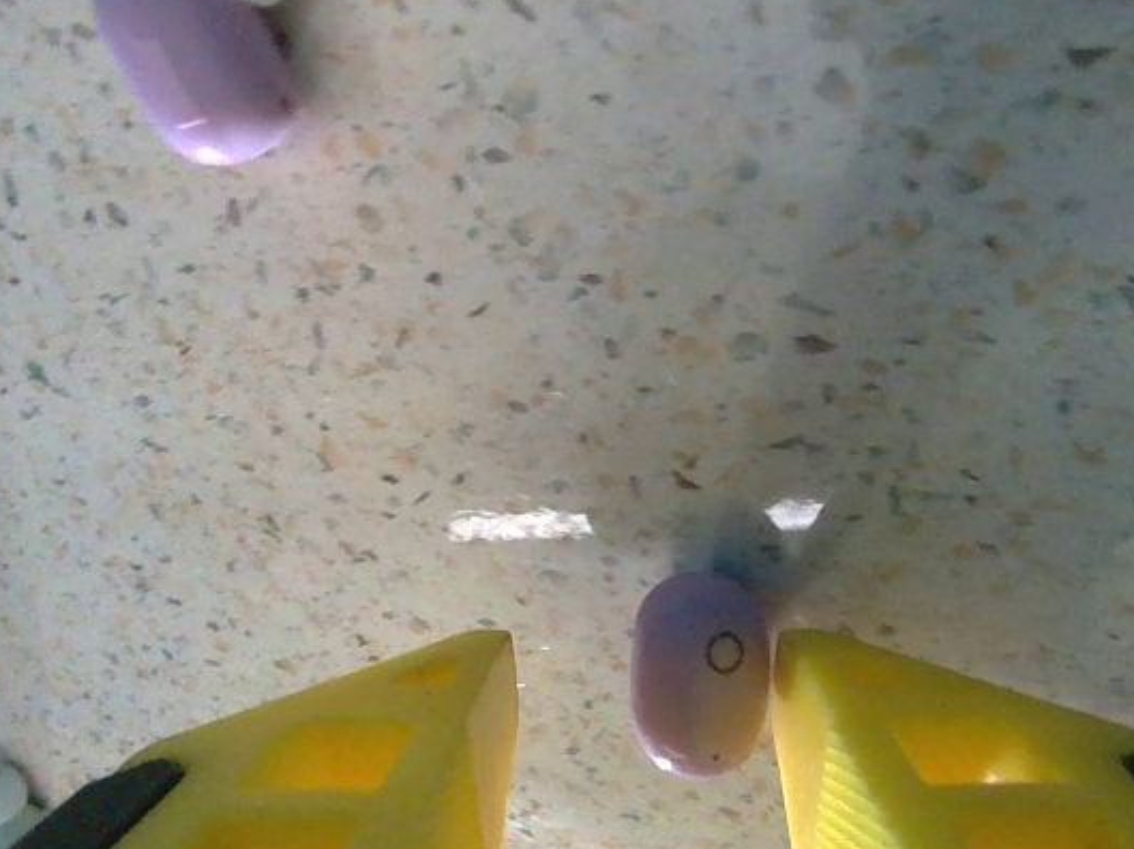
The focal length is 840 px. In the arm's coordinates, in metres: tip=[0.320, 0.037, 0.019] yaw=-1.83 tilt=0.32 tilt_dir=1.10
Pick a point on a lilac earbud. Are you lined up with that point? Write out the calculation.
Lilac earbud: pixel (702, 674)
Where the gripper would land: (643, 671)
Gap right in the picture ≈ 0.007 m
Gap up in the picture ≈ 0.002 m
Picture right, in the arm's axes = (cos(yaw), sin(yaw)) = (cos(-1.83), sin(-1.83)) = (-0.256, -0.967)
Picture up, in the arm's axes = (-sin(yaw), cos(yaw)) = (0.967, -0.256)
Move = gap right × picture right + gap up × picture up = 0.007 × (-0.256, -0.967) + 0.002 × (0.967, -0.256) = (0.000, -0.007) m
Goal = tip + move = (0.320, 0.037) + (0.000, -0.007) = (0.320, 0.030) m
Length of the move = √(0.000² + (-0.007)²) = 0.007 m
Lined up (within 0.02 m)? 0.007 < 0.02, so yes
